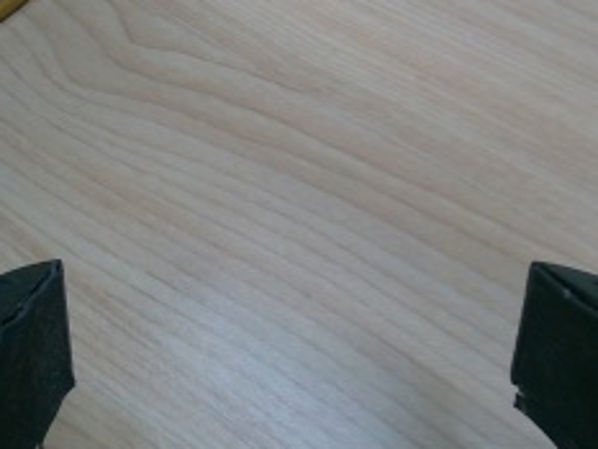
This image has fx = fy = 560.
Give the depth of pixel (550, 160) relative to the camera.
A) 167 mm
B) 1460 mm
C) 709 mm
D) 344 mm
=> A
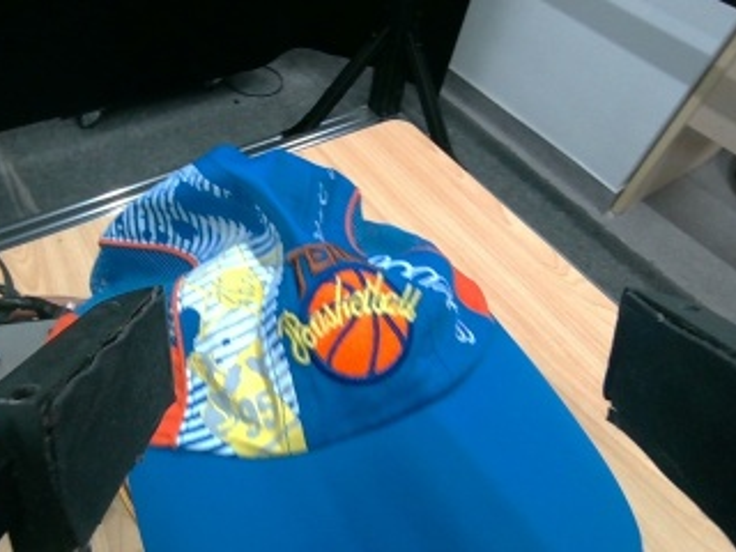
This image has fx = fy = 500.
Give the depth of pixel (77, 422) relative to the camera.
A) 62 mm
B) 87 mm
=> A
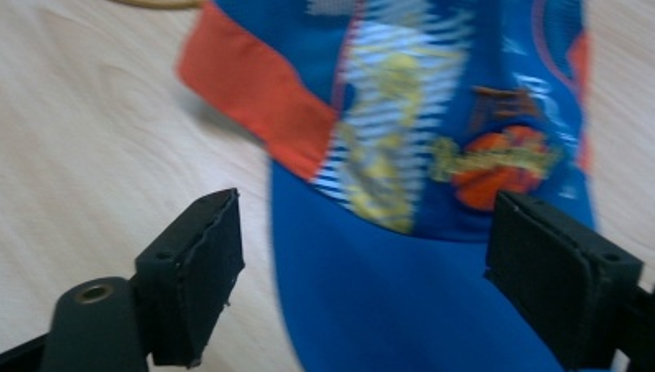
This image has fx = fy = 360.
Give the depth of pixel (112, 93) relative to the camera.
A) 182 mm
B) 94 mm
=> A
